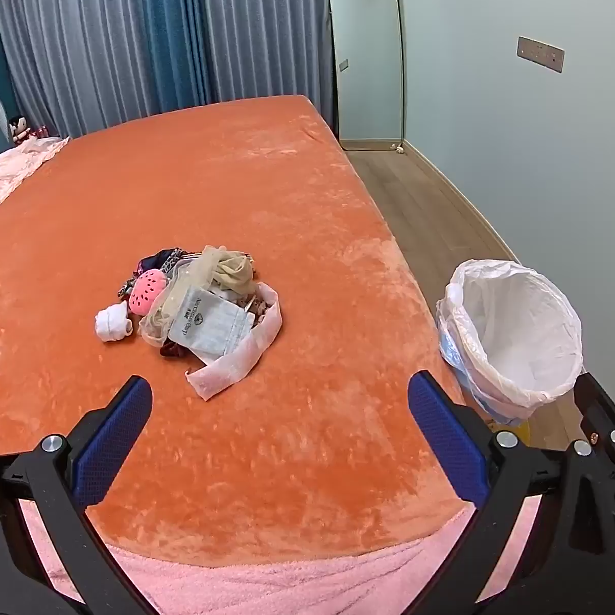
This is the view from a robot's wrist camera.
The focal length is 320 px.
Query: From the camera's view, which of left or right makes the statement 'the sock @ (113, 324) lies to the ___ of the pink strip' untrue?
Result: right
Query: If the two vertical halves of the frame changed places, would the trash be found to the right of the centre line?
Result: yes
